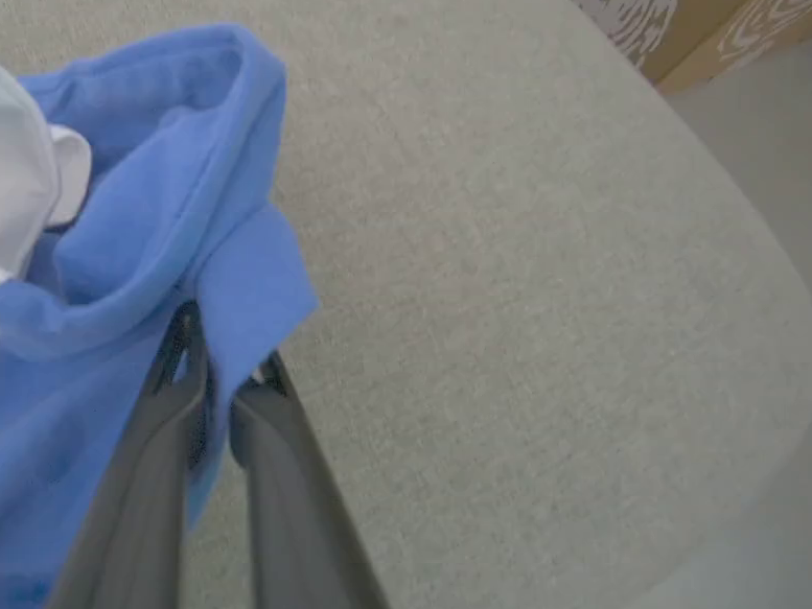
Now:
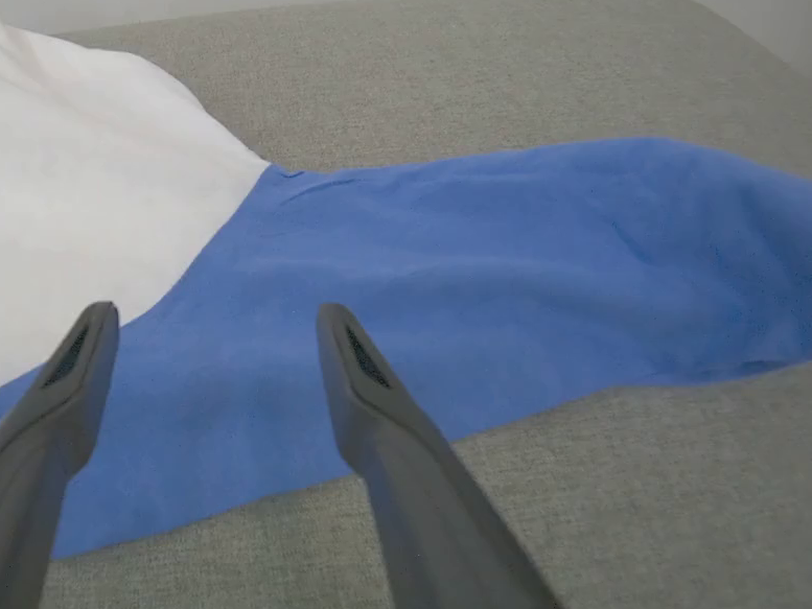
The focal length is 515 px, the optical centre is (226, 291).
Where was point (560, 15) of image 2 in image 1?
out of view
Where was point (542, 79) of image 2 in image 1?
out of view
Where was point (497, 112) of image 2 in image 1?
out of view
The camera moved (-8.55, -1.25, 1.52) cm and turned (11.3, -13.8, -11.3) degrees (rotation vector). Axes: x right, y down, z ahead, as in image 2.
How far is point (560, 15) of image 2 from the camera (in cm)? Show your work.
In image 1: out of view, so can't triangulate
Estimated depth ≈ 32.9 cm
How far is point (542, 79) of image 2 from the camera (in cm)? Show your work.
In image 1: out of view, so can't triangulate
Estimated depth ≈ 28.1 cm
